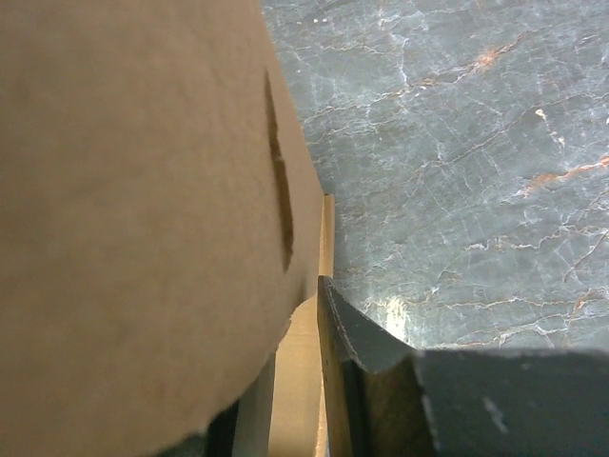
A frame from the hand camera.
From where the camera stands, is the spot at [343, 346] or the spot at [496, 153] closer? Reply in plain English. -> Should be the spot at [343, 346].
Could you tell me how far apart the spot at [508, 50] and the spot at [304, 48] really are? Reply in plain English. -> I'd say 15.5 cm.
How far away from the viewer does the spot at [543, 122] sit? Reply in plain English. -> Estimated at 26.6 cm.
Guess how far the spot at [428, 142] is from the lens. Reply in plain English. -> 27.5 cm from the camera.
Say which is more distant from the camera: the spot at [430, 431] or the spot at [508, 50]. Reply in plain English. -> The spot at [508, 50], by depth.
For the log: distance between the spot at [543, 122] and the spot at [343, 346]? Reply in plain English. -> It comes to 27.0 cm.
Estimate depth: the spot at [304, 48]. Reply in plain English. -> I'd say 29.6 cm.
